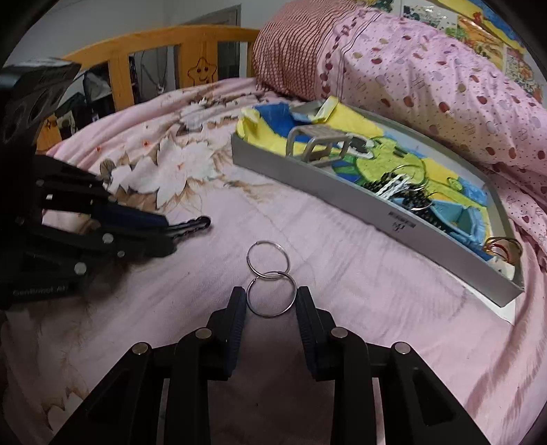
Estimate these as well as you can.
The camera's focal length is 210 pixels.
1. I need the actual distance from the point at (286,252) to the point at (281,222), not the on-screen one. (in millimeters) Tell me briefly.
The distance is about 29mm.
2. I want to know how far the point at (286,252) is from the camera. (in millimeters) Tell me briefly.
Roughly 143mm.
3. Am I right that the point at (273,193) is closer to the camera than the point at (281,222), or not? Return a boolean.
False
4. The point at (347,110) is it farther from camera than the point at (254,57)? Return a boolean.
False
